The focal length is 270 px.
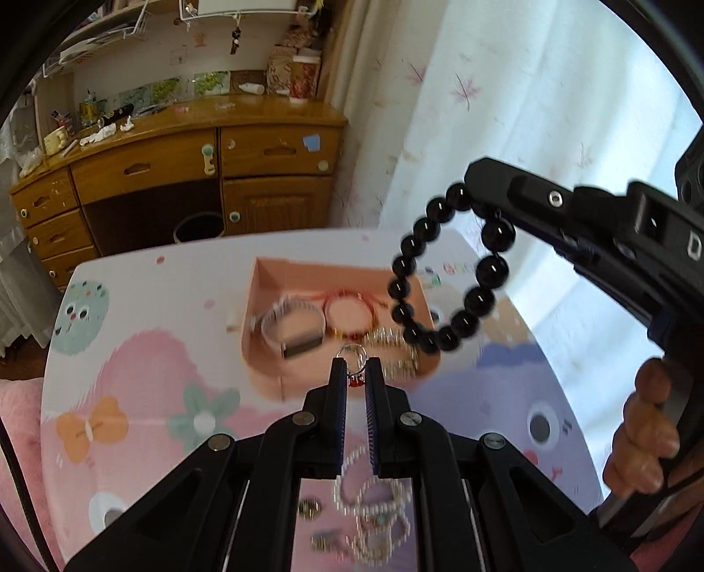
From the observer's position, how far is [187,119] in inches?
19.76

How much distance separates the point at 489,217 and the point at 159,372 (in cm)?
28.8

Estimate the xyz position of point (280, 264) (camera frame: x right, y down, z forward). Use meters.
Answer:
(-0.072, -0.035, 0.270)

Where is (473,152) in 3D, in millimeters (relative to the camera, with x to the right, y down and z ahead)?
(215, -255, 390)

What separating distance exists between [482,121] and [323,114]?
461mm

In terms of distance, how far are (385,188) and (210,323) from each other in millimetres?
433

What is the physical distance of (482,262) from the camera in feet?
0.336

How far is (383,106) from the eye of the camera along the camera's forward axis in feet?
1.589

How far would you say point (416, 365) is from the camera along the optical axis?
0.262 m

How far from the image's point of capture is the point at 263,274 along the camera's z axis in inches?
10.84

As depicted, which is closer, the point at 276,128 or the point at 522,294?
the point at 522,294

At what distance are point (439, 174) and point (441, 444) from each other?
48.2cm

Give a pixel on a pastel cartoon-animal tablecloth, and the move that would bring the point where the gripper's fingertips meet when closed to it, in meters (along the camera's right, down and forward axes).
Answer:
[145, 396], offset (-0.194, 0.058, 0.060)

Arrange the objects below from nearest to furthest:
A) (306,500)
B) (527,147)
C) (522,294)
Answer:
(306,500)
(527,147)
(522,294)

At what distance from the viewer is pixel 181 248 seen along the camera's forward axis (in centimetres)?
31.3

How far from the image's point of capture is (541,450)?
0.740ft

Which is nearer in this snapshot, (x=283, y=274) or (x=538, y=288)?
(x=283, y=274)

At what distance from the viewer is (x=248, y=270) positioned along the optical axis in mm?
312
